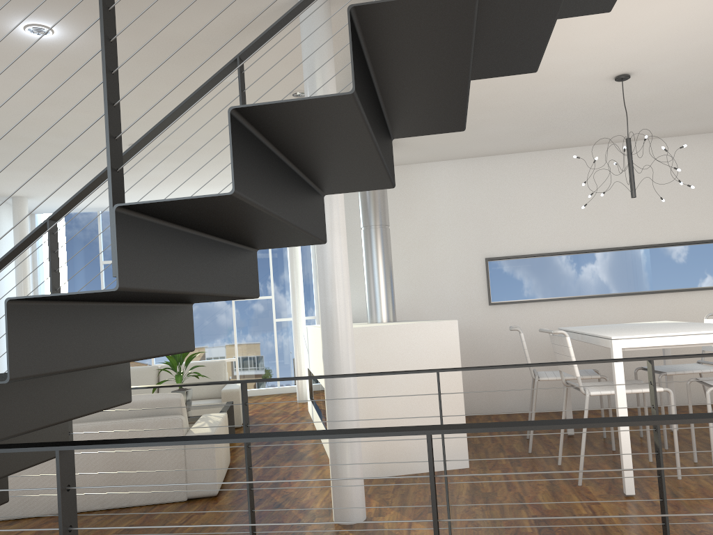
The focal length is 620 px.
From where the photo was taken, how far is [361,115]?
4.24 ft

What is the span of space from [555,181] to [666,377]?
1918 mm

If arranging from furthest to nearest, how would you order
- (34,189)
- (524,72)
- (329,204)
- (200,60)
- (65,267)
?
(65,267), (34,189), (200,60), (329,204), (524,72)

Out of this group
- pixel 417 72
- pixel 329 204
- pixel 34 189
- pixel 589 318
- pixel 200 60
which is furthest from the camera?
pixel 34 189

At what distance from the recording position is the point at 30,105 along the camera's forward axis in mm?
3974

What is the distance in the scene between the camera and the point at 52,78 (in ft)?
11.7

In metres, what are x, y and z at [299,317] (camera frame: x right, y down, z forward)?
(-0.63, 0.37, 6.81)

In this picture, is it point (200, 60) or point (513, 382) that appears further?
point (513, 382)

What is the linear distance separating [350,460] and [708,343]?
5.63ft

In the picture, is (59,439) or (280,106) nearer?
(280,106)

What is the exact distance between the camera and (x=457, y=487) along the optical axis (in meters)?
3.15

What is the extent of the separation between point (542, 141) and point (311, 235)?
3646 millimetres

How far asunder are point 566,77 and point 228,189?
423 centimetres

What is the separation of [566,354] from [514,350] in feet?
6.88

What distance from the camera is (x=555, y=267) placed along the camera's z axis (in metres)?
5.30

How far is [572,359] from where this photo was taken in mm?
3085

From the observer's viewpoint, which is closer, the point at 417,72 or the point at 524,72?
the point at 417,72

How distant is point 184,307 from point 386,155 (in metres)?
0.86

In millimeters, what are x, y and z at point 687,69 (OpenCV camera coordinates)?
(1923, -1244, 3585)

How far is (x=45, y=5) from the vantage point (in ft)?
9.14

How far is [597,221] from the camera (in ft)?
17.0

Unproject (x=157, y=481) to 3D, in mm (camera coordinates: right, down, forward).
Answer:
(-1042, 1034, 3225)

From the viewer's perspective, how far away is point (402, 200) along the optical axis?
5424 mm
